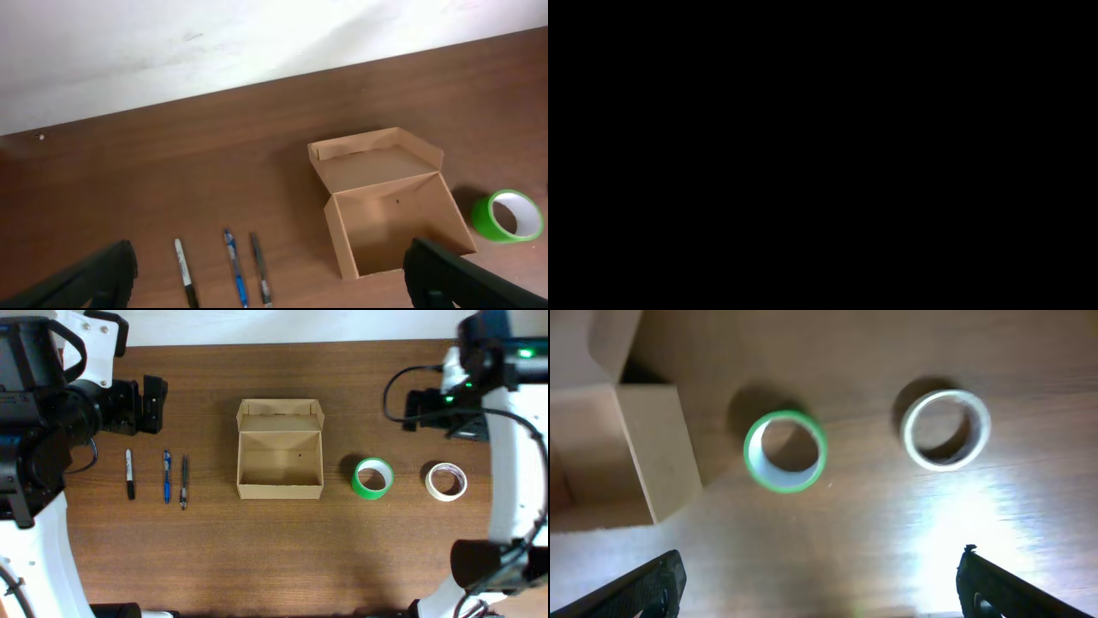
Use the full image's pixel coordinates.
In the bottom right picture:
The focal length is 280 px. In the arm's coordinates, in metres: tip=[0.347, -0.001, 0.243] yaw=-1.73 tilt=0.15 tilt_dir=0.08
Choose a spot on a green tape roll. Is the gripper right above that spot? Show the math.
Green tape roll: at (785, 451)
Going straight down, the gripper lands at: (830, 433)
Gap right in the picture ≈ -0.056 m
Gap up in the picture ≈ -0.023 m
Picture right, in the arm's axes = (cos(yaw), sin(yaw)) = (cos(-1.73), sin(-1.73)) = (-0.159, -0.987)
Picture up, in the arm's axes = (-sin(yaw), cos(yaw)) = (0.987, -0.159)
Move = gap right × picture right + gap up × picture up = -0.056 × (-0.159, -0.987) + (-0.023) × (0.987, -0.159) = (-0.014, 0.059) m
New position = tip + move = (0.347, -0.001) + (-0.014, 0.059) = (0.333, 0.058) m
Length of the move = √((-0.014)² + 0.059²) = 0.061 m
Lined up (within 0.02 m)? 0.061 ≥ 0.02, so no
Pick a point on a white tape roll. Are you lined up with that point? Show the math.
White tape roll: at (946, 429)
Going straight down, the gripper lands at: (830, 433)
Gap right in the picture ≈ 0.140 m
Gap up in the picture ≈ 0.007 m
Picture right, in the arm's axes = (cos(yaw), sin(yaw)) = (cos(-1.73), sin(-1.73)) = (-0.159, -0.987)
Picture up, in the arm's axes = (-sin(yaw), cos(yaw)) = (0.987, -0.159)
Move = gap right × picture right + gap up × picture up = 0.140 × (-0.159, -0.987) + 0.007 × (0.987, -0.159) = (-0.015, -0.139) m
New position = tip + move = (0.347, -0.001) + (-0.015, -0.139) = (0.332, -0.140) m
Length of the move = √((-0.015)² + (-0.139)²) = 0.140 m
Lined up (within 0.02 m)? 0.140 ≥ 0.02, so no
